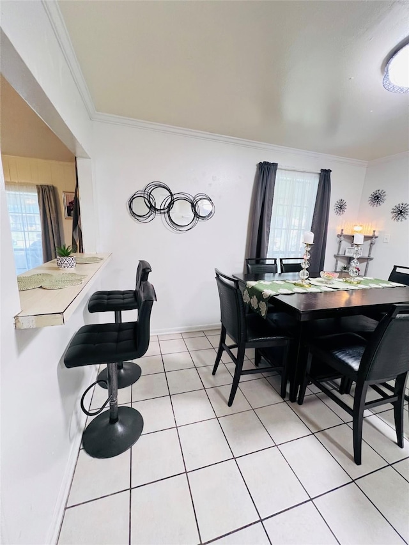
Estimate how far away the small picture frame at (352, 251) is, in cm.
360.0
